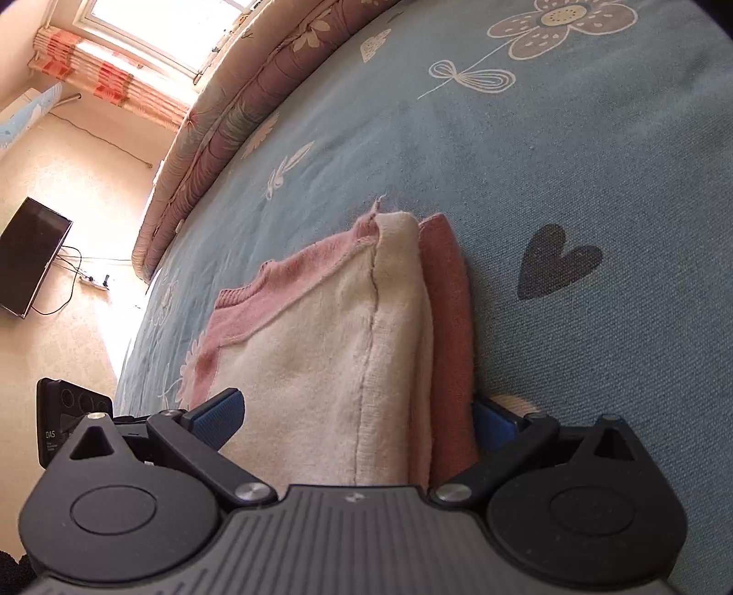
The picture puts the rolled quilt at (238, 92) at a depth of seventy-seven centimetres.
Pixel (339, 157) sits thirty-three centimetres from the camera.
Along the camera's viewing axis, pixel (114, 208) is one hundred ninety-four centimetres out.
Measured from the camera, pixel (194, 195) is one hundred five centimetres away.
